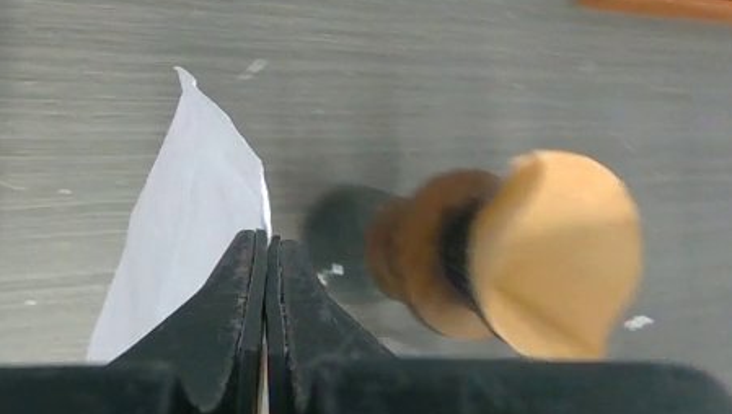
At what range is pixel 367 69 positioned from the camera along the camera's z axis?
559 mm

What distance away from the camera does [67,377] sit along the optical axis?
33mm

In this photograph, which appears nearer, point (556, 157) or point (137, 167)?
point (556, 157)

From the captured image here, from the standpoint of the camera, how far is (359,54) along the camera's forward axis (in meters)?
0.555

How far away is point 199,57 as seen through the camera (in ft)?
1.592

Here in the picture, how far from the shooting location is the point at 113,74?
45.2cm

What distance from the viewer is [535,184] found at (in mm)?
352

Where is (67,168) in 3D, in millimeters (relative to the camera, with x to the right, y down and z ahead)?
(-194, -25, 437)

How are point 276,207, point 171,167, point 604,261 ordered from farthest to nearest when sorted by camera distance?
point 276,207, point 604,261, point 171,167

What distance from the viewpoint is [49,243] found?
431mm

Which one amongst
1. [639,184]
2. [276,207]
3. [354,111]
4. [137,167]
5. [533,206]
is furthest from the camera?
[639,184]

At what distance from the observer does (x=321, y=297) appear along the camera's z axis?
4.14 inches

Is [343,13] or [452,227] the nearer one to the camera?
[452,227]

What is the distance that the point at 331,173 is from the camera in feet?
1.773

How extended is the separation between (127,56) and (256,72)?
3.76 inches

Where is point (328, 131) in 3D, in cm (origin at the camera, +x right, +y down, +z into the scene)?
(-3.0, -5.8, 54.0)

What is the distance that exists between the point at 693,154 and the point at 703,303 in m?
0.152

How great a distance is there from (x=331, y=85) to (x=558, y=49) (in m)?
0.244

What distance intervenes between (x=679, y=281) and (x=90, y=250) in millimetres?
576

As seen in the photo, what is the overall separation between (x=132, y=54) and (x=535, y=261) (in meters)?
0.291

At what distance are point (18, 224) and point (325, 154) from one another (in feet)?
0.743

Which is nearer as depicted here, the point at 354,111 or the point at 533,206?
the point at 533,206

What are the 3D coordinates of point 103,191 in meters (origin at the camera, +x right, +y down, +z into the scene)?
(-0.174, -0.010, 0.449)
